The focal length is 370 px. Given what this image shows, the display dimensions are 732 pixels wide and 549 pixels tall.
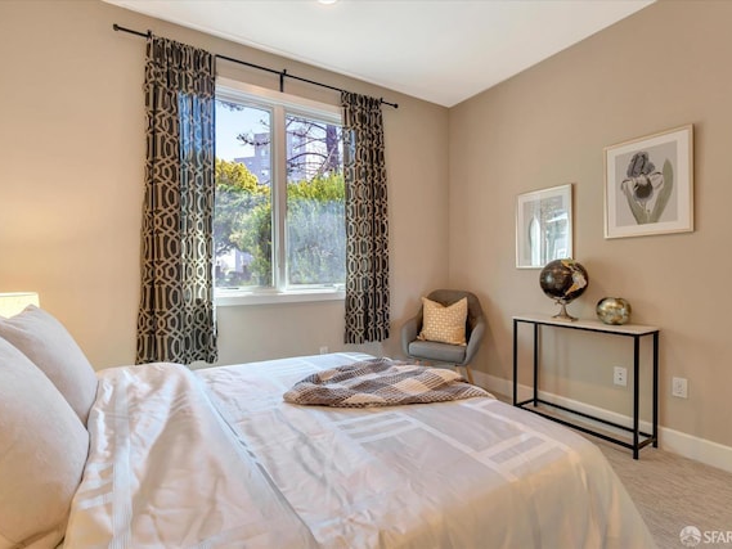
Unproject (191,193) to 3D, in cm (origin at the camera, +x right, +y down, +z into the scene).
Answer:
(-123, -57, 257)

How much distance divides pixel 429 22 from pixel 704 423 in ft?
10.2

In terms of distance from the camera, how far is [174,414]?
1.25 meters

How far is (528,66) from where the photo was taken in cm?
320

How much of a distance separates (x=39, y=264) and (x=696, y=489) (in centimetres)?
390

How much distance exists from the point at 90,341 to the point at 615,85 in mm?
3951

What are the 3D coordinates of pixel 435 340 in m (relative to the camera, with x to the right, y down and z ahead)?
(0.62, 0.59, 3.37)

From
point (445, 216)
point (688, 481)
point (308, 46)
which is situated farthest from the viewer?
point (445, 216)

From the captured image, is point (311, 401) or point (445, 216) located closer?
point (311, 401)

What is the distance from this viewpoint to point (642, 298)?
8.42ft

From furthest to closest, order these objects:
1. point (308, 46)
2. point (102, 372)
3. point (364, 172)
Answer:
point (364, 172) > point (308, 46) > point (102, 372)

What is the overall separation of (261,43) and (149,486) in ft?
9.90

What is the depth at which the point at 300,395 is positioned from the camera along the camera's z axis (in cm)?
145

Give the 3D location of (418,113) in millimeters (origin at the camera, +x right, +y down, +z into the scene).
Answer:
(532, -1637, 3814)

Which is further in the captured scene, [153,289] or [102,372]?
[153,289]

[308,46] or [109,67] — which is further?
[308,46]

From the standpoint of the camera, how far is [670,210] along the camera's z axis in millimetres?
2418

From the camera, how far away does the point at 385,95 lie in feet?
11.8

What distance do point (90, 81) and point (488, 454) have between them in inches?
118

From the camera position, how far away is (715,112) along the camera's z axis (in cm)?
224

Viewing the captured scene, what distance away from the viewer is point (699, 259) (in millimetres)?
2307

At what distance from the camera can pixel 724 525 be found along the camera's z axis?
173cm

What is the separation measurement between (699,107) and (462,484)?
2701mm
